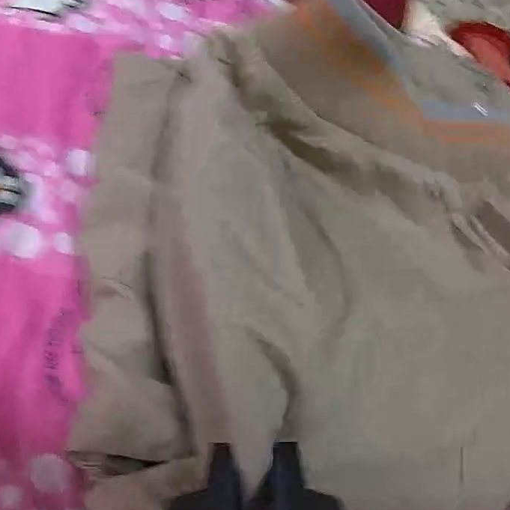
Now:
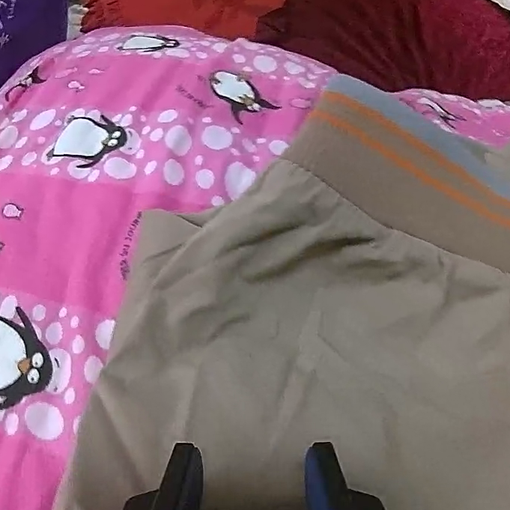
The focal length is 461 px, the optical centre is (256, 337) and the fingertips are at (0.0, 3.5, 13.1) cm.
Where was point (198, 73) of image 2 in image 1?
out of view
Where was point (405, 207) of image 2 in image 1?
[343, 103]
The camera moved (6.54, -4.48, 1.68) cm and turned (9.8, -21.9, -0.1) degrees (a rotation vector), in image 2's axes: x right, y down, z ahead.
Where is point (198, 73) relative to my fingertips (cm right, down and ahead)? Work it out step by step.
Match in image 1: out of view, so can't triangulate
Depth ≈ 28.1 cm
Right of the camera ≈ -4.0 cm
Down from the camera ≈ -18.3 cm
Offset = (right, down, depth) - fingertips = (-4.0, -18.3, 28.1) - (0.0, 3.5, 13.1) = (-4.0, -21.8, 15.0) cm
Would the fingertips close on that exact spot? no
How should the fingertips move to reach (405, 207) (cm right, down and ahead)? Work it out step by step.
Match in image 1: (343, 103)
Lens distortion: large, but it mostly cancels out here
With the camera's turn undone = (343, 103) rotated by (-9.8, 21.9, 0.1) degrees = (536, 168)
Shift in x = 536 - 405 = 131 px
Pixels from centre = 536 - 256 = 280 px
Depth = (focal length * move right - pixels from centre * move ahead) / shift = (461 * 6.54 - 280 * 1.68) / 131 = (3014.94 - 470.4) / 131 = 2544.54 / 131 = 19.4 cm
Right of the camera ≈ 6.7 cm
Down from the camera ≈ -5.9 cm
Offset = (right, down, depth) - fingertips = (6.7, -5.9, 19.4) - (0.0, 3.5, 13.1) = (6.7, -9.4, 6.3) cm
Would the fingertips close on that exact spot? no
